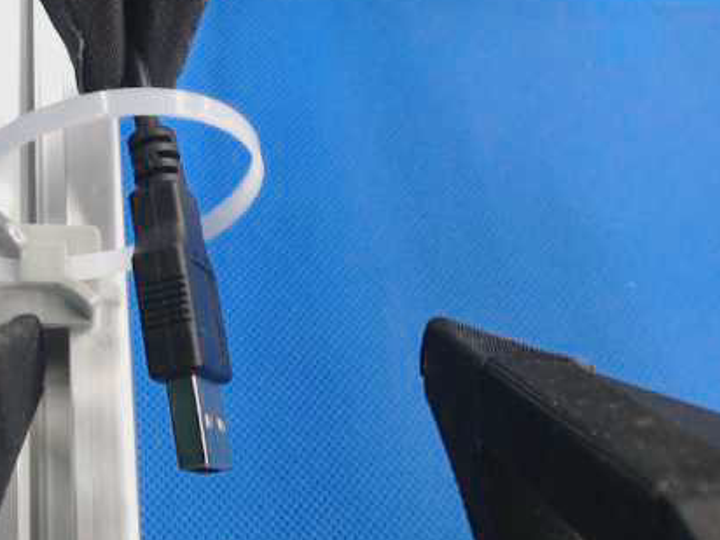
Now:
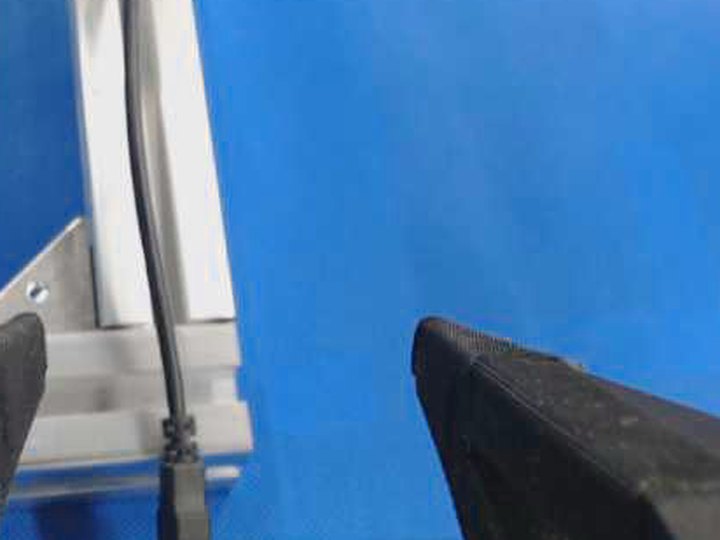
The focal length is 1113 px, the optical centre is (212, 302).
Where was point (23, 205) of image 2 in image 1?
out of view
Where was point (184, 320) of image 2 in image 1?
out of view
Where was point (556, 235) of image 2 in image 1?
out of view
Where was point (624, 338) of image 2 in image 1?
out of view
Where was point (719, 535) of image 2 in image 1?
on the gripper
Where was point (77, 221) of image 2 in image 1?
out of view
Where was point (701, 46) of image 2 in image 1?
out of view
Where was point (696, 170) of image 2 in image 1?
out of view
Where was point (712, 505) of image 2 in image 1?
on the gripper
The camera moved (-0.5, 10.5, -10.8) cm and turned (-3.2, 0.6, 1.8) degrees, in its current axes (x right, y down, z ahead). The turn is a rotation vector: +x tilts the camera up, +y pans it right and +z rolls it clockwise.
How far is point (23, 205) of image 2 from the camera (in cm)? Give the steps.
Match in image 1: out of view, so can't triangulate
Depth ≈ 26.5 cm
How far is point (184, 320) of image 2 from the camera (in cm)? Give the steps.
Match in image 1: out of view, so can't triangulate
Depth ≈ 22.7 cm
